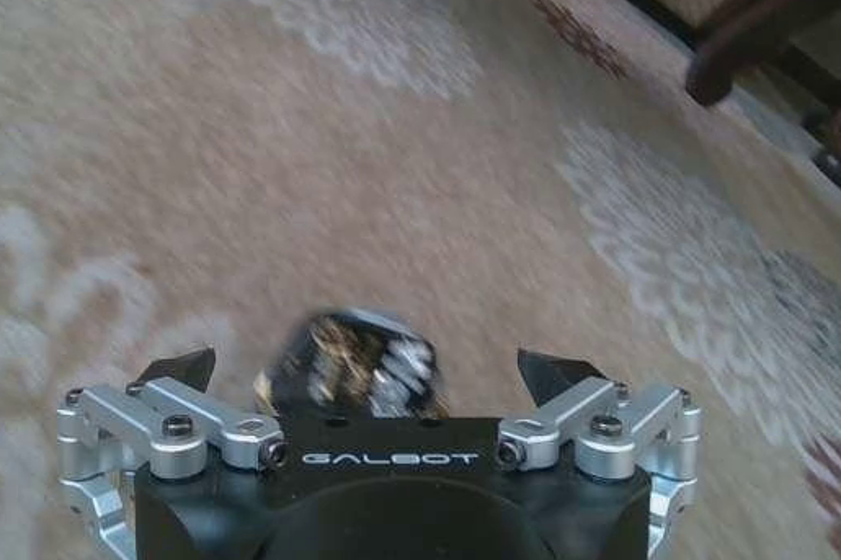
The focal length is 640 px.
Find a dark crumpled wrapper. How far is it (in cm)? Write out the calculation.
Pixel: (348, 355)
Edge pixels: (273, 363), (436, 363)
Size in pixels = 436 - 273 = 163 px
True size ≈ 7.0 cm
Distance = focal length * true size / size in pixels = 640 * 7.0 / 163 = 27.5 cm
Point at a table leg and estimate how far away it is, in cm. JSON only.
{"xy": [745, 40], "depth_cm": 114.3}
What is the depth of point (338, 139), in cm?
44.2
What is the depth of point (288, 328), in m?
0.308
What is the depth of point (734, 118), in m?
1.282
